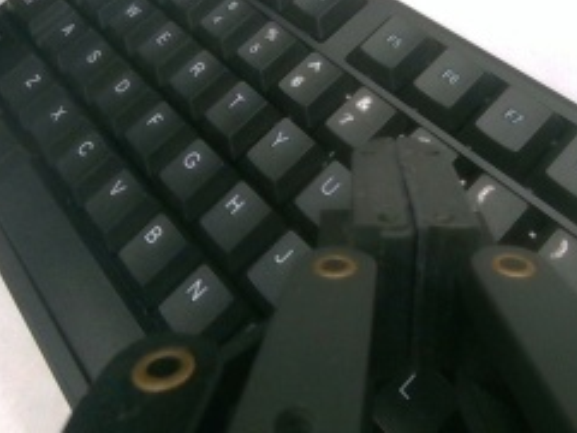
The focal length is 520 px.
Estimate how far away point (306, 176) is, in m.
0.126
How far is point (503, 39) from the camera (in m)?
0.159
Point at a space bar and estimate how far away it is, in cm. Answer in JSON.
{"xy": [99, 328], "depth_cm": 11.9}
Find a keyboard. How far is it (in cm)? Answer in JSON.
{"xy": [147, 126], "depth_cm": 14.2}
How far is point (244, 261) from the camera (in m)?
0.118
